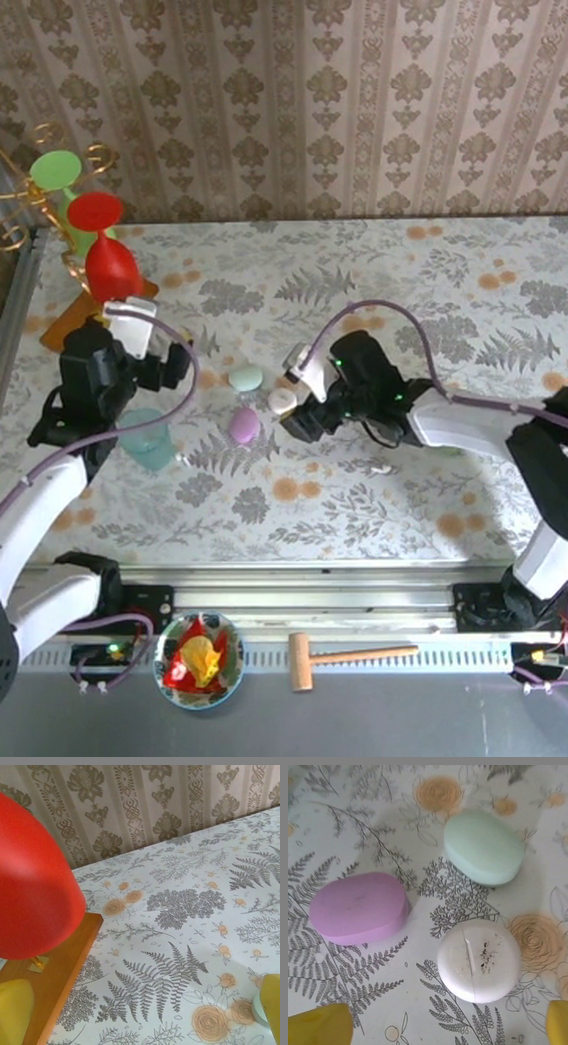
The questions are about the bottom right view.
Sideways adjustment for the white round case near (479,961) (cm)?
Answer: right: 1.8cm
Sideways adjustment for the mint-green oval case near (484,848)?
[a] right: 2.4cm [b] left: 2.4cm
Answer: [a] right: 2.4cm
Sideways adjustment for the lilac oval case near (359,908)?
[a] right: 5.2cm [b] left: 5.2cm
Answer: [b] left: 5.2cm
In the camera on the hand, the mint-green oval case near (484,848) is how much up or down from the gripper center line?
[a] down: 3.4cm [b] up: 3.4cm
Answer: [b] up: 3.4cm
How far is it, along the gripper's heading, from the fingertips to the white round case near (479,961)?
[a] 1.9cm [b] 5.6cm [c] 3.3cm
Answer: [b] 5.6cm
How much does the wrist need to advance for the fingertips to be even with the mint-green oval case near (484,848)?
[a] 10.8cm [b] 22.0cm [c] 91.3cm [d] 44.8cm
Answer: [a] 10.8cm
